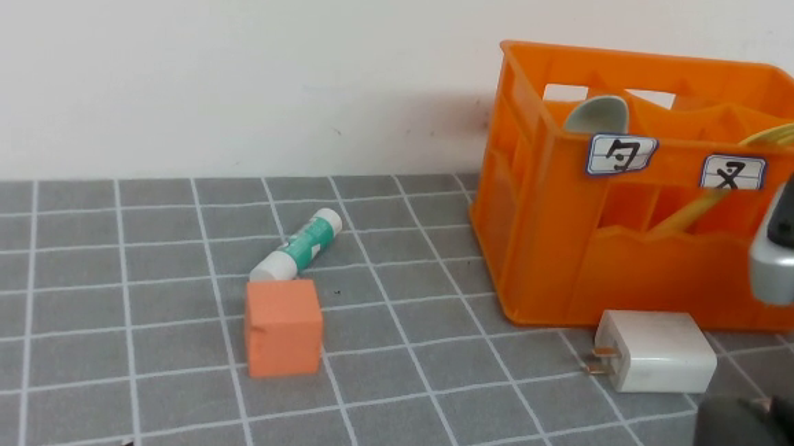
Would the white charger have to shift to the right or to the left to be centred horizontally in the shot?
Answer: left
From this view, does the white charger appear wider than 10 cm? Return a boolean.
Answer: false
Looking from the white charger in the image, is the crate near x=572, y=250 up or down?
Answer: up
